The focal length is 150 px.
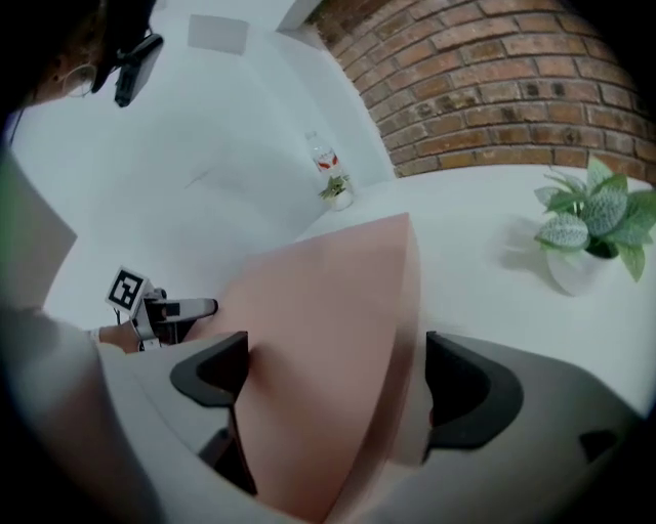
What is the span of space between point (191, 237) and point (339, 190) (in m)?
0.426

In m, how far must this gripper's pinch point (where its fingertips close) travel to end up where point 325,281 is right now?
0.039

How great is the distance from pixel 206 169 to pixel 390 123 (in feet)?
2.006

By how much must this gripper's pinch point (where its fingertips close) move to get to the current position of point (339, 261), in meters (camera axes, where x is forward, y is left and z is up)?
(0.021, -0.015, 0.053)

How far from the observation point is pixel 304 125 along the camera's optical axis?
1.345 feet

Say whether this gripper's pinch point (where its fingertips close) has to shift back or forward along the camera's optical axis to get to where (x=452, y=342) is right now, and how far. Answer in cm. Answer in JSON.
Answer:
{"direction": "back", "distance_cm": 3.4}

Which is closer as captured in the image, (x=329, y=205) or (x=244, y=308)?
(x=244, y=308)

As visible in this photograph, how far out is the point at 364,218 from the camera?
1.011 feet

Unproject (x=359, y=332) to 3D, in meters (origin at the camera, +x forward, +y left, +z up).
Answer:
(0.072, -0.015, -0.035)

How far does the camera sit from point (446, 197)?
0.214 meters

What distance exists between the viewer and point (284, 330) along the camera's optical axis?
10.8 centimetres

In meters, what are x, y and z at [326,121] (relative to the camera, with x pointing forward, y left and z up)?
(0.367, 0.010, 0.416)

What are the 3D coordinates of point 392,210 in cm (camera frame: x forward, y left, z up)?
(27.5, -11.8, 9.7)

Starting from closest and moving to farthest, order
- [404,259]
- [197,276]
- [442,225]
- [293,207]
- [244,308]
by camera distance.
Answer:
[404,259] → [244,308] → [442,225] → [197,276] → [293,207]

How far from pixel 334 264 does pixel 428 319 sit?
3.67 inches

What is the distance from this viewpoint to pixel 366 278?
94mm

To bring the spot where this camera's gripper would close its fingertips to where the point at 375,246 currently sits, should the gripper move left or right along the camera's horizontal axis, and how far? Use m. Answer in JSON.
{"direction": "right", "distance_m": 0.044}

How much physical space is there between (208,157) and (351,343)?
56.1 cm

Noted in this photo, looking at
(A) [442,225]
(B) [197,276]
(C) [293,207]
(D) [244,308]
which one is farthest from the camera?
(C) [293,207]

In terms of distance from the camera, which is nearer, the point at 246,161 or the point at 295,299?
the point at 295,299

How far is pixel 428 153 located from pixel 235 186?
0.635 meters

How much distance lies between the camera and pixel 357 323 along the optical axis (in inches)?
2.98

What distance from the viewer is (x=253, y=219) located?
1.432 ft

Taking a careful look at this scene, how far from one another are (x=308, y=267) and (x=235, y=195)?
41.5cm

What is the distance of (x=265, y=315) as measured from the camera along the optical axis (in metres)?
0.124

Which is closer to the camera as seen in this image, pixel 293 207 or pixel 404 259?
pixel 404 259

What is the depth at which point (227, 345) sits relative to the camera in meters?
0.073
